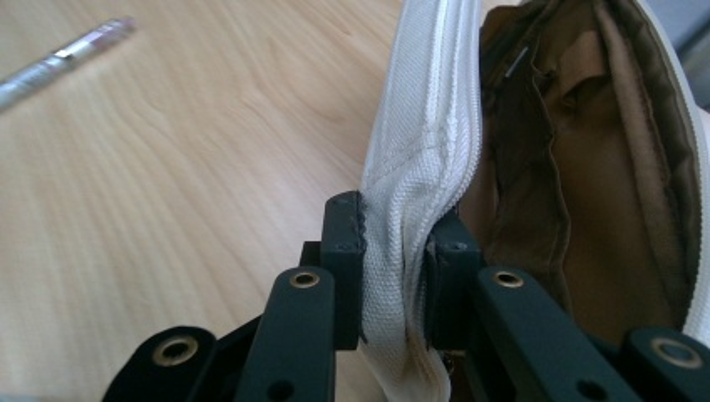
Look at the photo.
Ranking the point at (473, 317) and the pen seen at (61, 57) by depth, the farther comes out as the pen seen at (61, 57).
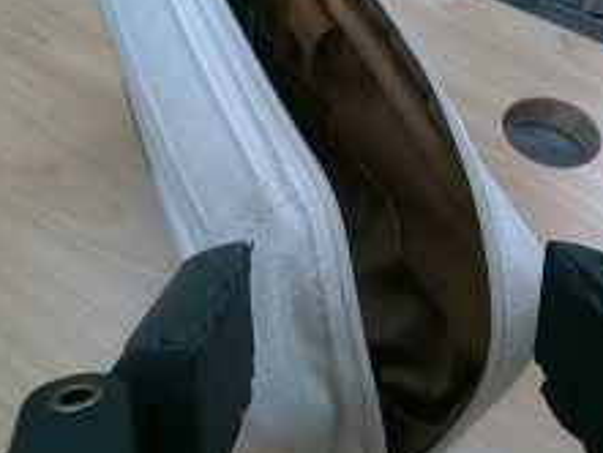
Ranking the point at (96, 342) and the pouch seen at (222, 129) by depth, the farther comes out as the point at (96, 342).
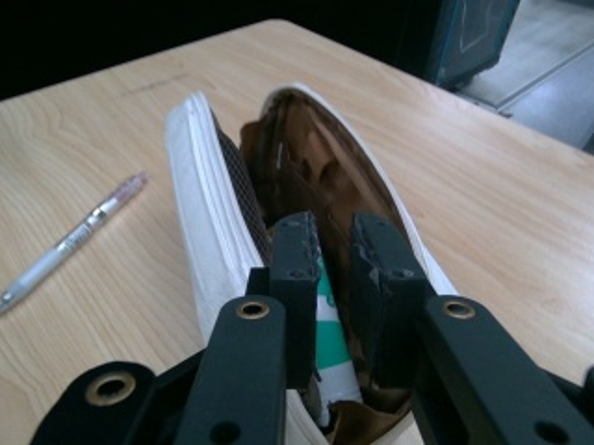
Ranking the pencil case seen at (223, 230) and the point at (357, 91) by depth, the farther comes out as the point at (357, 91).
